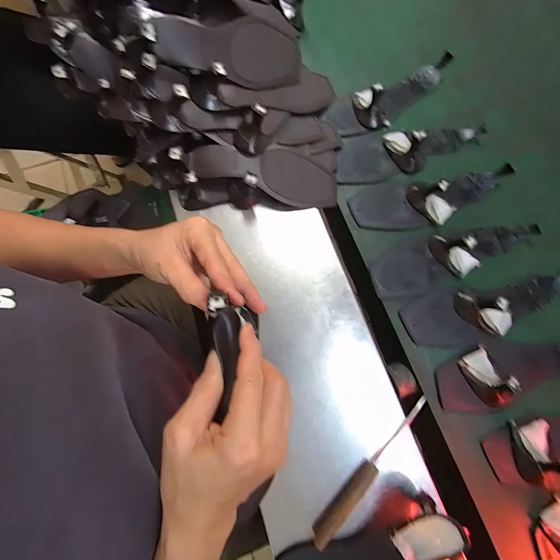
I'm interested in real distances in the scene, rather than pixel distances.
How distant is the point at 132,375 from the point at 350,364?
244 mm

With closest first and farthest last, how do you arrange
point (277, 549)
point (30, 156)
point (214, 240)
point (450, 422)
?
1. point (214, 240)
2. point (277, 549)
3. point (450, 422)
4. point (30, 156)

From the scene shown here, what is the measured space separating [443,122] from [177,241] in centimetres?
47.0

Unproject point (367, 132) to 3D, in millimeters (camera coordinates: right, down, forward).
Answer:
(142, -240, 456)

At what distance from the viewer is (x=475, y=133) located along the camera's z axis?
45.0 centimetres

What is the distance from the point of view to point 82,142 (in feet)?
2.51

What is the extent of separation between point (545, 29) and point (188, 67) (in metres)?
0.62

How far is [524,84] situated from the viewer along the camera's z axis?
1.532 ft

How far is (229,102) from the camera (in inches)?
15.18

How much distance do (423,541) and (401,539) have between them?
2.1 cm

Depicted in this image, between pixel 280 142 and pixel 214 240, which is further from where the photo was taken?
pixel 280 142

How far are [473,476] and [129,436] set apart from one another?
1.292 feet

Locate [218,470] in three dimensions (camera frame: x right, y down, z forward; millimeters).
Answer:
(-38, 118, 175)

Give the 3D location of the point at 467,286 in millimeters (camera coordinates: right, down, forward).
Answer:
(264, 9, 396)

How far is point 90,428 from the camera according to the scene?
19.4 cm

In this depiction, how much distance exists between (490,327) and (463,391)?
92mm

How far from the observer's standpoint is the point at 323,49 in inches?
20.66

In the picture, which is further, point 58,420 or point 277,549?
point 277,549

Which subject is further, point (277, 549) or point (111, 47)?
point (111, 47)

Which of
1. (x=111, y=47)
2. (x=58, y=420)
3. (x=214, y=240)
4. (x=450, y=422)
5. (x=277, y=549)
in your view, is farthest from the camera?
(x=111, y=47)

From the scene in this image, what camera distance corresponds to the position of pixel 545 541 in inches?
12.75

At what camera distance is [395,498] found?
0.32 metres

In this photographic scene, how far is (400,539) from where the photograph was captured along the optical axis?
290 mm
